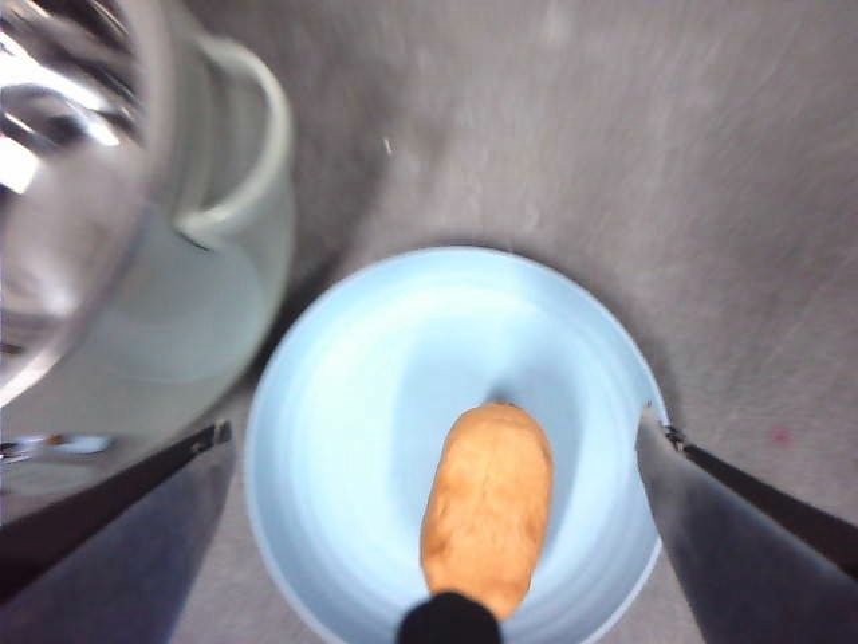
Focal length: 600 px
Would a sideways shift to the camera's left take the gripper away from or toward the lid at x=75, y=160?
toward
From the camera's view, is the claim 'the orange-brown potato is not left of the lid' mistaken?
no
